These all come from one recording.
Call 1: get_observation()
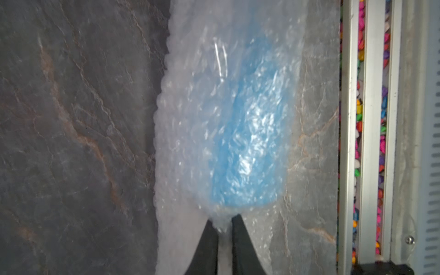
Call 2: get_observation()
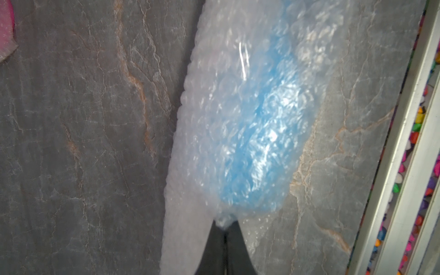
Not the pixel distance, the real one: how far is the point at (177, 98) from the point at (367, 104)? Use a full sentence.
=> distance from the point at (177, 98) to the point at (367, 104) is roughly 19.0 cm
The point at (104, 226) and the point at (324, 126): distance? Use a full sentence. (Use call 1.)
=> The distance separating the point at (104, 226) and the point at (324, 126) is roughly 25.7 cm.
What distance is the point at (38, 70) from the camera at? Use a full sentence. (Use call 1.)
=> The z-distance from the camera to the point at (38, 70) is 14.7 cm.
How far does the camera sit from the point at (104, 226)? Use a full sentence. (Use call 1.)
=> Along the camera's viewing axis, the point at (104, 226) is 16.4 cm out.
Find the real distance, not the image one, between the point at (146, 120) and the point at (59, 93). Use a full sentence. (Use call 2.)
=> The estimated distance from the point at (59, 93) to the point at (146, 120) is 11.4 cm.
